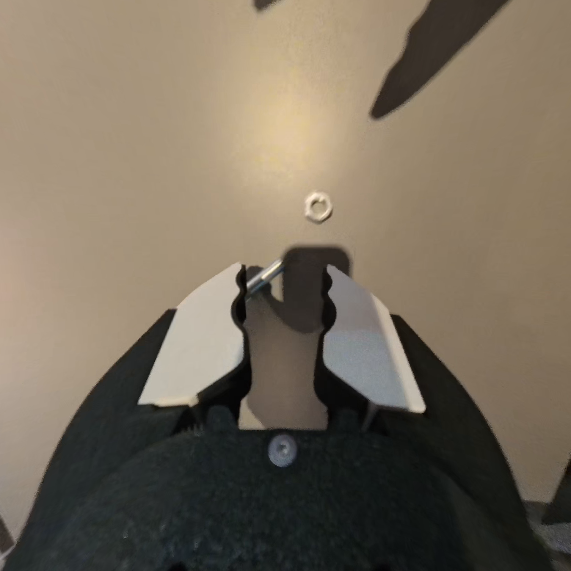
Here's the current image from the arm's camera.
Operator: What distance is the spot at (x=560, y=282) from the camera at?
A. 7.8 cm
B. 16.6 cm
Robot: B
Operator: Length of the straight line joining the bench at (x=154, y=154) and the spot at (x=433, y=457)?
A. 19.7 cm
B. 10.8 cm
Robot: A
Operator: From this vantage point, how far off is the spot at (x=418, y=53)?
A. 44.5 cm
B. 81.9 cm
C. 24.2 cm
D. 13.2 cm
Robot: D
